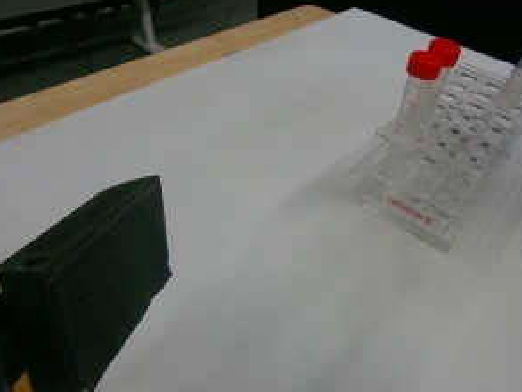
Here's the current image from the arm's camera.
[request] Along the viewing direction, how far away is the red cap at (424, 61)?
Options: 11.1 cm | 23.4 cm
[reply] 23.4 cm
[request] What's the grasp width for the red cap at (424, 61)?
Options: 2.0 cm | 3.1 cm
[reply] 2.0 cm
